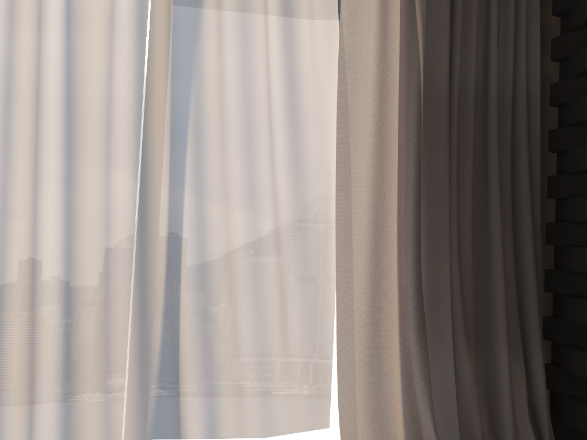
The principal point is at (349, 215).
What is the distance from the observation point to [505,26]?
2.23 m

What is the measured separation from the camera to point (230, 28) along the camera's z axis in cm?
171

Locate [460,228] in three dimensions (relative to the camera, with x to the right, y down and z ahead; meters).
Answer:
(0.45, 0.06, 2.04)

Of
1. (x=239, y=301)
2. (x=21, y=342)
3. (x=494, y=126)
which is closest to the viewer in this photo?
(x=21, y=342)

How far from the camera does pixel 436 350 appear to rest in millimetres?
1916

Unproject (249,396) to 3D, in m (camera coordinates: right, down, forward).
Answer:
(-0.34, 0.62, 1.72)

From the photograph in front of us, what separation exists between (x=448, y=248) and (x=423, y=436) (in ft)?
2.29

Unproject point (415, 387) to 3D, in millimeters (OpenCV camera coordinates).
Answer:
(240, 628, 1833)

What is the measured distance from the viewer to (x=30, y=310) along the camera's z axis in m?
1.38

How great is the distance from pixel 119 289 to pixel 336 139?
2.90 feet

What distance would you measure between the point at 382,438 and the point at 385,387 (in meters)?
0.19

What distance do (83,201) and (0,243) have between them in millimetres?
234

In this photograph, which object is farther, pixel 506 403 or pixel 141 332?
pixel 506 403

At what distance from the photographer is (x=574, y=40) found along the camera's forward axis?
2.09 m

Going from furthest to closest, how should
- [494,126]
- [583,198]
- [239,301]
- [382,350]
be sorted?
1. [494,126]
2. [583,198]
3. [382,350]
4. [239,301]

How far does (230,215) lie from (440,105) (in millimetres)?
932

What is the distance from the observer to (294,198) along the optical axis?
181 cm

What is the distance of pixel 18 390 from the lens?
1346mm

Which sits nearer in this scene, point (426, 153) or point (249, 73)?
point (249, 73)

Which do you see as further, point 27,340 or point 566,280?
point 566,280

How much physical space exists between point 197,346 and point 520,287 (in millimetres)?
1332

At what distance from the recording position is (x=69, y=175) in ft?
4.76

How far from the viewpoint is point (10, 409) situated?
1336 mm
